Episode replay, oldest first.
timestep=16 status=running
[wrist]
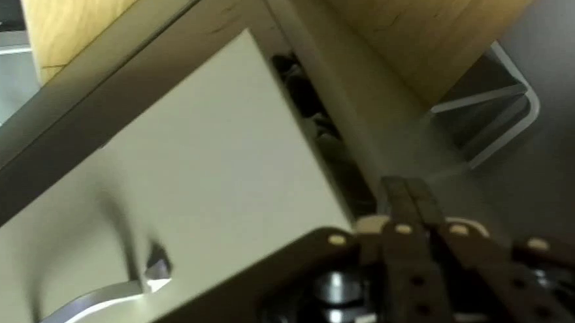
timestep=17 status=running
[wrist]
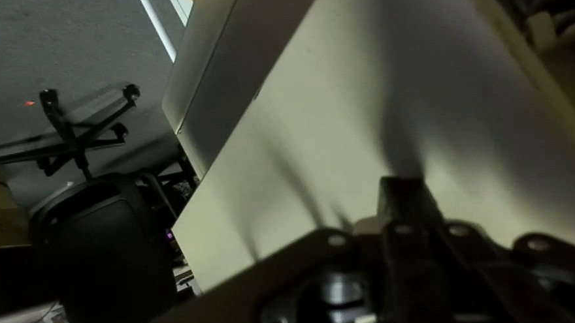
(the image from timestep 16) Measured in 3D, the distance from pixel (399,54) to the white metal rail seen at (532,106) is fifty-eight centimetres.
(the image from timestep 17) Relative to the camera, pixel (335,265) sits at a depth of eleven centimetres.
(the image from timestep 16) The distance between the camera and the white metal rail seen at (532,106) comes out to one hundred seven centimetres.
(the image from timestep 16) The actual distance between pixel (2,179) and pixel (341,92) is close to thirty-four centimetres.
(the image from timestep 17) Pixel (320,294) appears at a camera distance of twelve centimetres.
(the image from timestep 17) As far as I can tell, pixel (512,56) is thirteen centimetres from the camera.
